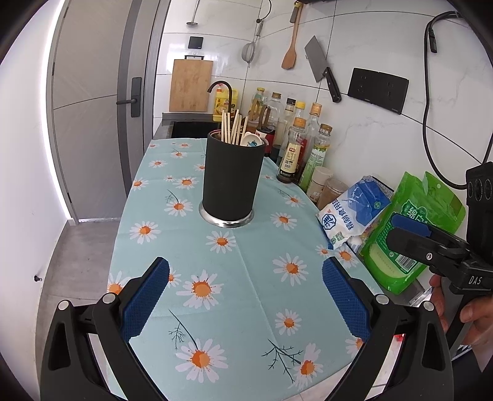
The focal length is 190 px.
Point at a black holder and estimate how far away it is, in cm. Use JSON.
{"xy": [231, 173], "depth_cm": 30.8}
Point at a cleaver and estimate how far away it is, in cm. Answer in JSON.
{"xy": [319, 64], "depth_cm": 45.1}
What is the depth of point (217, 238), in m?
0.339
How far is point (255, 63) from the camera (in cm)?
92.0
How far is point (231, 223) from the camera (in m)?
0.369
